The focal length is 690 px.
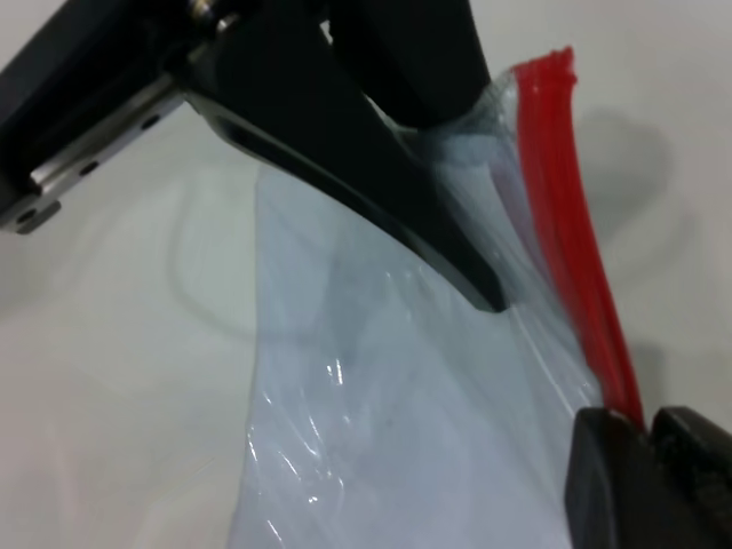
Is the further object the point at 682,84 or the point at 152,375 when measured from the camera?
the point at 152,375

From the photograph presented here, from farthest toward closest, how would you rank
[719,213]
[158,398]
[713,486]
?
[158,398], [719,213], [713,486]

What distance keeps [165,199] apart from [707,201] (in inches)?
9.58

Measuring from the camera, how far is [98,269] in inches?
13.93

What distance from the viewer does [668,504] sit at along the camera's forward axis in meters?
0.095

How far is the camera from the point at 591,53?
0.286 metres

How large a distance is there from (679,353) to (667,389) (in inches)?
0.51

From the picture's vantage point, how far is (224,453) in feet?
0.996

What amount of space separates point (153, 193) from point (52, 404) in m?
0.114

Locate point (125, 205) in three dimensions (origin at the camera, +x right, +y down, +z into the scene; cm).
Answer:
(-12.0, -3.9, 35.9)

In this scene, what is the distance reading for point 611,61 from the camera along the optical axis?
0.282 m

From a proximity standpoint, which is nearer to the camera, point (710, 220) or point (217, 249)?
point (710, 220)

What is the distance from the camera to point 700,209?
252mm

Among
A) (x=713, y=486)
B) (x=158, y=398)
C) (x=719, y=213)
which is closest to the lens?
(x=713, y=486)

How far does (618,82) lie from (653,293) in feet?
0.288

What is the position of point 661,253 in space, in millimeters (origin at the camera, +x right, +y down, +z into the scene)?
(109, -10, 252)

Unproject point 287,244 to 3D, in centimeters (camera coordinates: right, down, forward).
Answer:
(-3.4, -1.7, 32.8)

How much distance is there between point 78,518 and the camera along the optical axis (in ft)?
1.033

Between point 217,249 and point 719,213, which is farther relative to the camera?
point 217,249

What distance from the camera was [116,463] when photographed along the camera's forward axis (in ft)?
1.035

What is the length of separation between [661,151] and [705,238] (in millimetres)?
38

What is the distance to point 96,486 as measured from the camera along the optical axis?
0.316m
